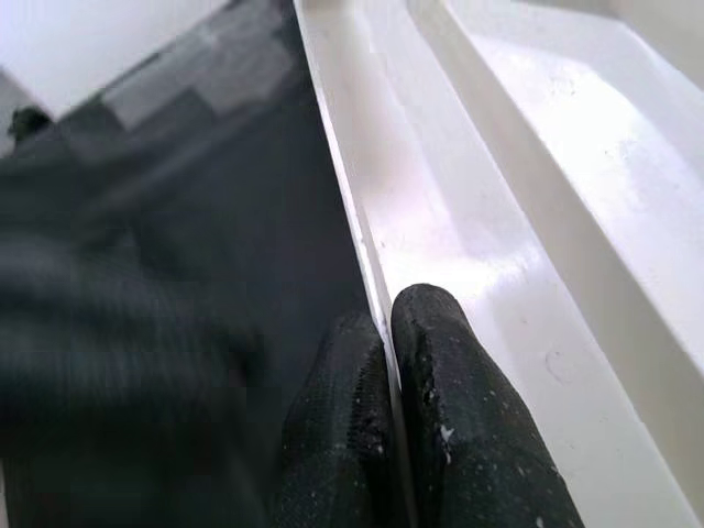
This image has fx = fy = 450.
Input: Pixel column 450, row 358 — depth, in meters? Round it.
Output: 0.07 meters
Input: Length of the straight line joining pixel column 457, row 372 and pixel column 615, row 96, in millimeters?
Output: 161 millimeters
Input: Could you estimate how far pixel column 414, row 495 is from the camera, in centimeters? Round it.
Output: 6 centimeters
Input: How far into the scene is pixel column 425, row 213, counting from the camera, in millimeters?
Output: 146 millimeters
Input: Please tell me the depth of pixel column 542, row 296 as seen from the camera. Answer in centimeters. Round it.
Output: 13 centimeters
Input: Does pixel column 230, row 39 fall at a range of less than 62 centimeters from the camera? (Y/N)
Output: Y
